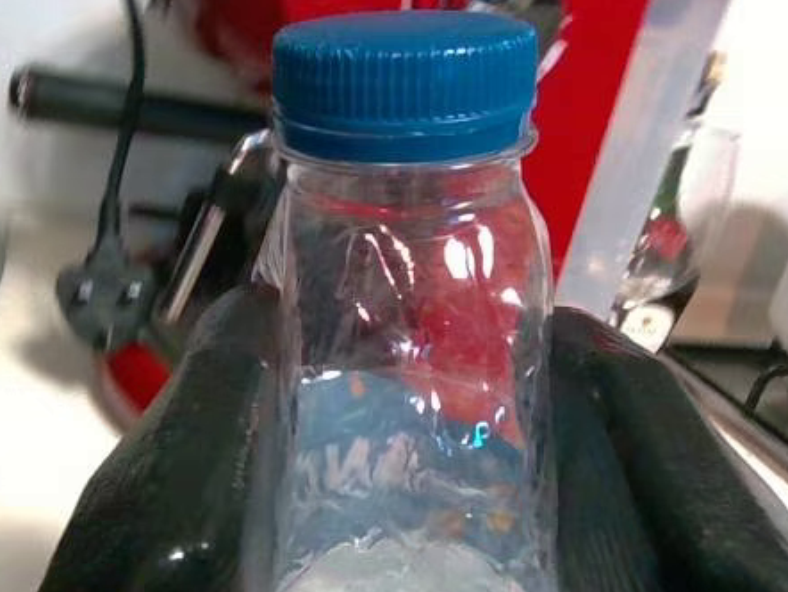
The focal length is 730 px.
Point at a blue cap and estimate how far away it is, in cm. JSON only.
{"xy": [405, 86], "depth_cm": 7.1}
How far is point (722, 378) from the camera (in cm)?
53.3
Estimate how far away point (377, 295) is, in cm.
8.7
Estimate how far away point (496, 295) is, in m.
0.087
